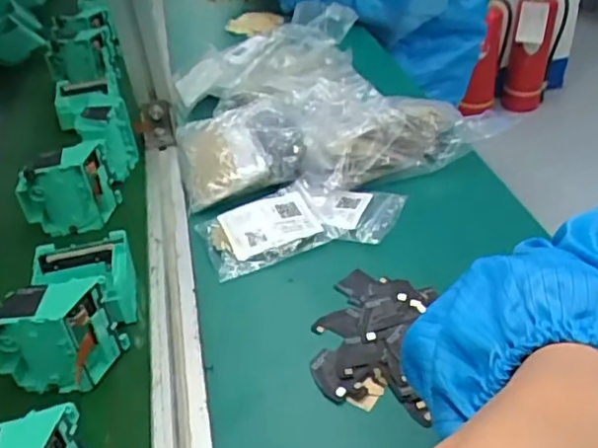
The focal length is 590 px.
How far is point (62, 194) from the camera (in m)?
0.526
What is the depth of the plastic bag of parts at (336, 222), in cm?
53.2
